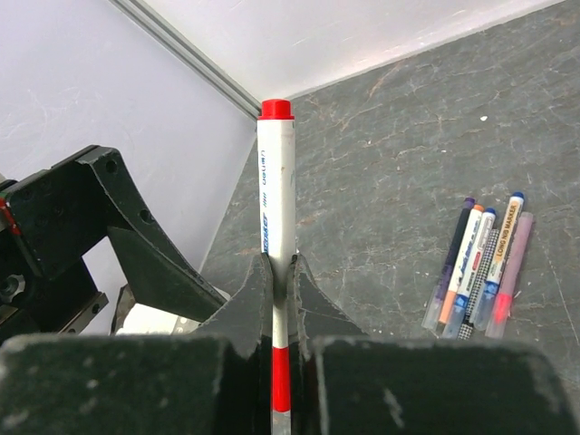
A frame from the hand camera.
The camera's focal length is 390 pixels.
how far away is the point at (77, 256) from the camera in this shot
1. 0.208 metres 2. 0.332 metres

1. 0.208 metres

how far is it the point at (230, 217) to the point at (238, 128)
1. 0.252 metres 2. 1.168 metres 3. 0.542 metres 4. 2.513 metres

1. 0.252 metres

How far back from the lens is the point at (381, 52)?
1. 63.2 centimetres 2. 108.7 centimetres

1. 63.2 centimetres

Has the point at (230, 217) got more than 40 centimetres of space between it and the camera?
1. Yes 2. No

1. Yes

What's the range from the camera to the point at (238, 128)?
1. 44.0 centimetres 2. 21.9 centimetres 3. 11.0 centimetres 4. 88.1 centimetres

4. 88.1 centimetres

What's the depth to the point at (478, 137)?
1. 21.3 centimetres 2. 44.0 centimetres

2. 44.0 centimetres

